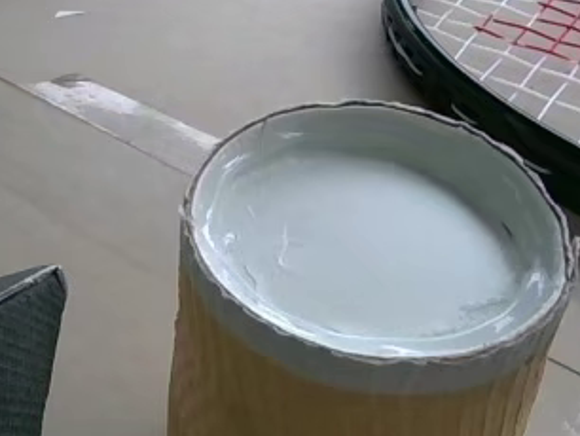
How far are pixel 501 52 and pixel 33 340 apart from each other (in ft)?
0.724

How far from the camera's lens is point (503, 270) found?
0.331ft

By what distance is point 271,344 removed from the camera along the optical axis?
0.091 m

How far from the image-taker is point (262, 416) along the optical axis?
0.319ft

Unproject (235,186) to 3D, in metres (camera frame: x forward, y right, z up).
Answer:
(0.109, -0.008, 0.005)

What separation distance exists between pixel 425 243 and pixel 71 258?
4.91 inches

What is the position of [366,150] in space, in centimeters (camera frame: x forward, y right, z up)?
(11.8, 1.2, 1.1)

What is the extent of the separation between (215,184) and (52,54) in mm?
189

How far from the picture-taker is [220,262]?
97mm

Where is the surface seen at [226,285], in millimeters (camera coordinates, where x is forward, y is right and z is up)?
(94, -8, -8)

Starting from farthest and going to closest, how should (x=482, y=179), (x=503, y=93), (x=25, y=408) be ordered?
(x=503, y=93), (x=482, y=179), (x=25, y=408)

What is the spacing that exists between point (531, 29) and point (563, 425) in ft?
0.531

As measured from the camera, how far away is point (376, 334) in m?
0.092

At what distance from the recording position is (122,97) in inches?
10.06

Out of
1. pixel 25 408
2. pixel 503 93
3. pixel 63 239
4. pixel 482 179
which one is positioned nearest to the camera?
pixel 25 408

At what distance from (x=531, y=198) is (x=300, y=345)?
4.2 cm

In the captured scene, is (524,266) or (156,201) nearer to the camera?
(524,266)

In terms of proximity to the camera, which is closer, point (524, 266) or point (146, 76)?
point (524, 266)

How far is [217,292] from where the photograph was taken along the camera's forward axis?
0.308 ft

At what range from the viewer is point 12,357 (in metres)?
0.084

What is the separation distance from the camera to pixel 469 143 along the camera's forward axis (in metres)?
0.114

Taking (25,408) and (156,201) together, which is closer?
(25,408)

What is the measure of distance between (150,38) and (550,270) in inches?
8.57
